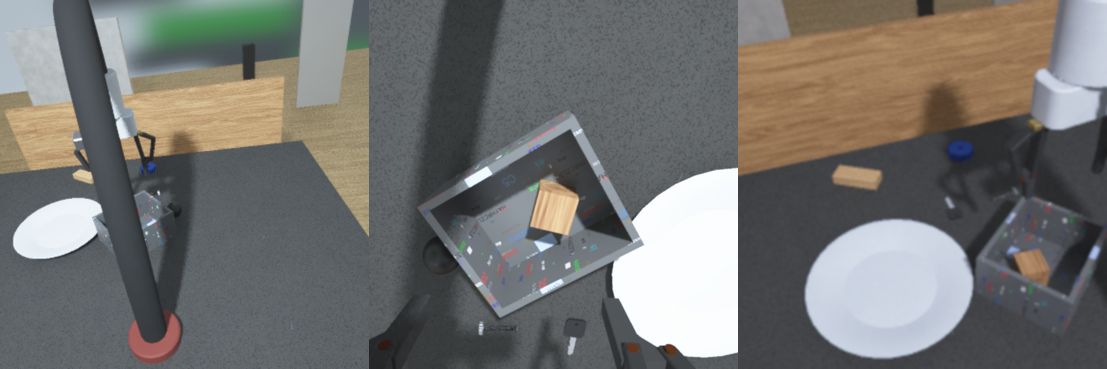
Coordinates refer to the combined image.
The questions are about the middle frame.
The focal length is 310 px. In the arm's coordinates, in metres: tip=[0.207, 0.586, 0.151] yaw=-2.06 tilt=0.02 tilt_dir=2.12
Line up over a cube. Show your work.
Cube: pixel (554, 207)
Spot straight below the gripper: (531, 197)
Gap right in the picture ≈ 0.023 m
Gap up in the picture ≈ 0.004 m
Picture right, in the arm's axes = (cos(yaw), sin(yaw)) = (cos(-2.06), sin(-2.06)) = (-0.470, -0.883)
Picture up, in the arm's axes = (-sin(yaw), cos(yaw)) = (0.883, -0.470)
Move = gap right × picture right + gap up × picture up = 0.023 × (-0.470, -0.883) + 0.004 × (0.883, -0.470) = (-0.007, -0.022) m
New position = tip + move = (0.207, 0.586) + (-0.007, -0.022) = (0.200, 0.564) m
Distance to move = √((-0.007)² + (-0.022)²) = 0.023 m
Lined up before the move (within 0.02 m)? 0.023 ≥ 0.02, so no
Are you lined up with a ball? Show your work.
Ball: pixel (438, 257)
Spot straight below the gripper: (531, 197)
Gap right in the picture ≈ -0.088 m
Gap up in the picture ≈ -0.051 m
Picture right, in the arm's axes = (cos(yaw), sin(yaw)) = (cos(-2.06), sin(-2.06)) = (-0.470, -0.883)
Picture up, in the arm's axes = (-sin(yaw), cos(yaw)) = (0.883, -0.470)
Move = gap right × picture right + gap up × picture up = -0.088 × (-0.470, -0.883) + (-0.051) × (0.883, -0.470) = (-0.004, 0.102) m
New position = tip + move = (0.207, 0.586) + (-0.004, 0.102) = (0.203, 0.688) m
Distance to move = √((-0.004)² + 0.102²) = 0.102 m
Lined up (within 0.02 m)? 0.102 ≥ 0.02, so no
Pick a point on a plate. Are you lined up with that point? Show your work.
Plate: pixel (712, 264)
Spot straight below the gripper: (531, 197)
Gap right in the picture ≈ 0.201 m
Gap up in the picture ≈ -0.073 m
Picture right, in the arm's axes = (cos(yaw), sin(yaw)) = (cos(-2.06), sin(-2.06)) = (-0.470, -0.883)
Picture up, in the arm's axes = (-sin(yaw), cos(yaw)) = (0.883, -0.470)
Move = gap right × picture right + gap up × picture up = 0.201 × (-0.470, -0.883) + (-0.073) × (0.883, -0.470) = (-0.159, -0.143) m
New position = tip + move = (0.207, 0.586) + (-0.159, -0.143) = (0.048, 0.443) m
Distance to move = √((-0.159)² + (-0.143)²) = 0.214 m
Lined up (within 0.02 m)? 0.214 ≥ 0.02, so no
